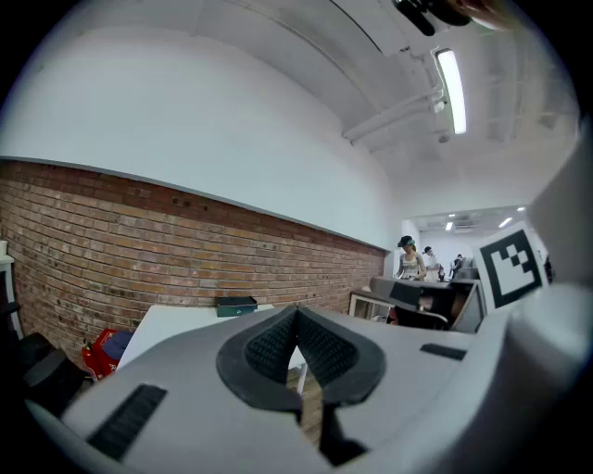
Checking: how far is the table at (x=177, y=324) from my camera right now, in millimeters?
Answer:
Roughly 491 millimeters.
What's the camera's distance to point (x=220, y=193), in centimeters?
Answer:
Roughly 73.1 centimeters from the viewpoint.
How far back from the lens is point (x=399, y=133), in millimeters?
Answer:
About 1724 millimeters from the camera.
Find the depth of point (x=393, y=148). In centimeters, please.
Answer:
I'd estimate 208.6 centimeters.
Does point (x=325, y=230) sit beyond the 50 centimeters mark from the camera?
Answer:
Yes.
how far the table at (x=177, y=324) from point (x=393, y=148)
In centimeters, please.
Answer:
I get 358.4 centimeters.
